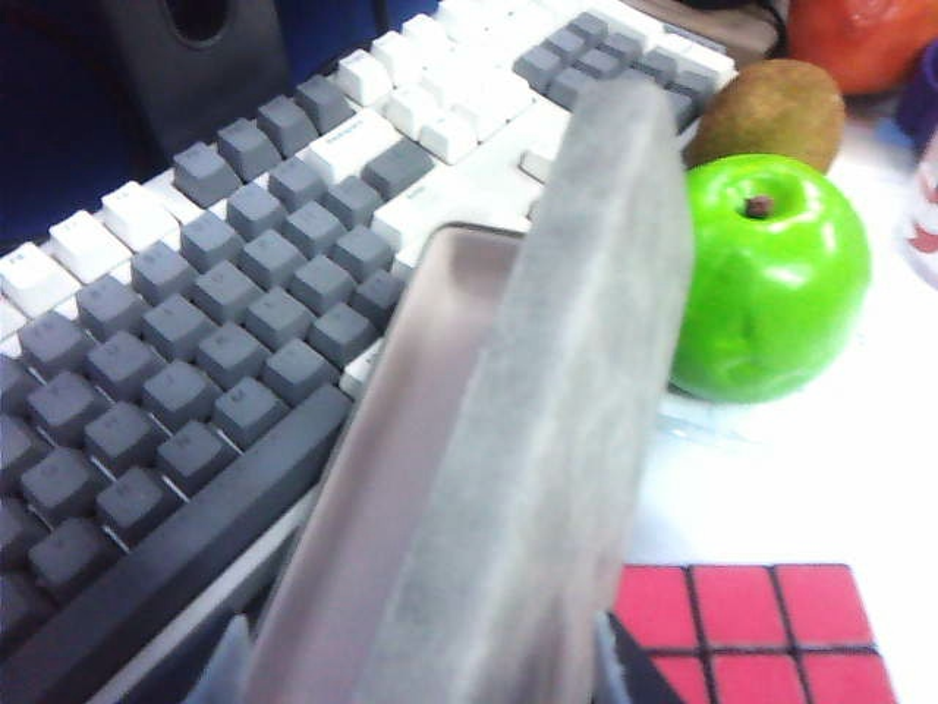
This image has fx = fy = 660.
Q: The case at [543, 442], relative to the gripper: left side or right side?
A: Right.
Q: The keyboard at [222, 308], relative to the gripper: left side or right side?
A: Left.
Q: In the wrist-mounted camera's frame, is an up or a down shift needed to point at the case at [543, 442]?
A: Up.
Q: How far must the jaws travel forward to reach the level of the case at [543, 442]?
A: 1.7cm.
